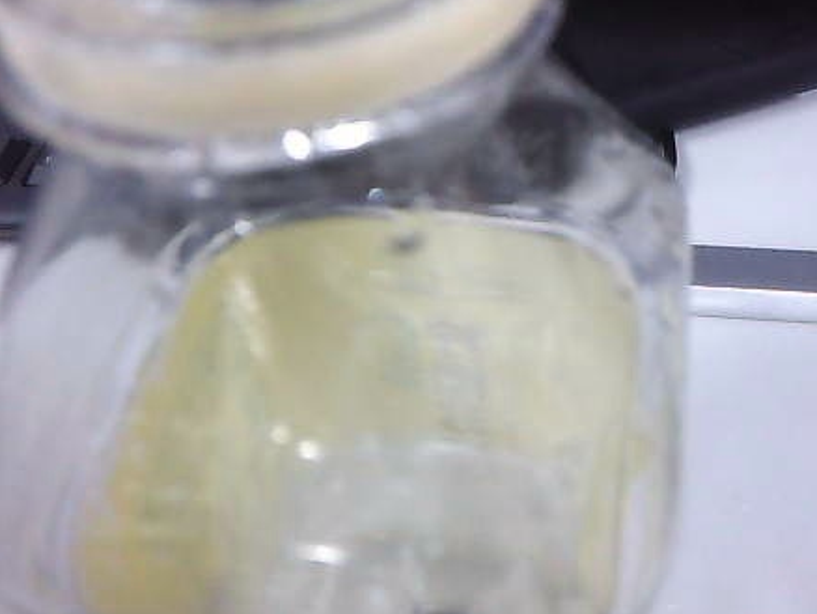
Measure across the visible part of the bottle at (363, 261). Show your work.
Real span ≈ 18.5 cm
Edge pixels: (15, 261), (687, 261)
Apparent span = 687 − 15 = 672 px
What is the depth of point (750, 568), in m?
0.18
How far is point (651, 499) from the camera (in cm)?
18.9
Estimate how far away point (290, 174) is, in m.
0.25
